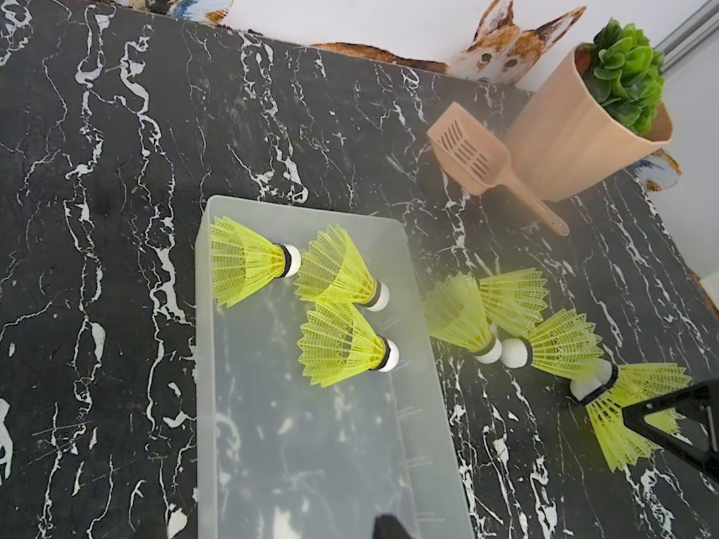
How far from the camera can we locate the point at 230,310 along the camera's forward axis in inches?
13.37

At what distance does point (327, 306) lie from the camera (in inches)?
13.66

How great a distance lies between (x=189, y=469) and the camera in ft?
0.906

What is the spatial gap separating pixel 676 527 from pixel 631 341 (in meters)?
0.180

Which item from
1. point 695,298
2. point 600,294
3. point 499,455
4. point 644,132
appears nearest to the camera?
point 499,455

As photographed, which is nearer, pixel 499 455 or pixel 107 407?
pixel 107 407

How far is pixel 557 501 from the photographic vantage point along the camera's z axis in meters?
0.417

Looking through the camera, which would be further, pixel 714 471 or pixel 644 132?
pixel 644 132

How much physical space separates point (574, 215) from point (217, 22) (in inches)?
19.63

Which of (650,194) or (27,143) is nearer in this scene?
(27,143)

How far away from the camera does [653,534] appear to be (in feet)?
1.491

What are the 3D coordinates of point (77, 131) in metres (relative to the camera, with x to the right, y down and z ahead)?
(-0.241, -0.111, 0.343)

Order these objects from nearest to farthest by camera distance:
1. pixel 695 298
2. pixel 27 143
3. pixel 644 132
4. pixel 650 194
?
pixel 27 143
pixel 644 132
pixel 695 298
pixel 650 194

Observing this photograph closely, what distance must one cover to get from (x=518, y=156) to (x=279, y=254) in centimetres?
36.2

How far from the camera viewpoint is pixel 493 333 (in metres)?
0.456

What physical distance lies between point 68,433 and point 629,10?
0.833m

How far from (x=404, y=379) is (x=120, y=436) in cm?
21.9

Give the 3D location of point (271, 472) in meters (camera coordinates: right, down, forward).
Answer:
(-0.064, 0.135, 0.302)

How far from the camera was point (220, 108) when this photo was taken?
1.413 feet

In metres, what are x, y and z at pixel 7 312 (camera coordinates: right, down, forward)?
(-0.238, 0.027, 0.259)

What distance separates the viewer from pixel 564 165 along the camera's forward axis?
55.7 centimetres

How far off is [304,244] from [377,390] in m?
0.130

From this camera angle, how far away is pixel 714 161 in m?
0.738
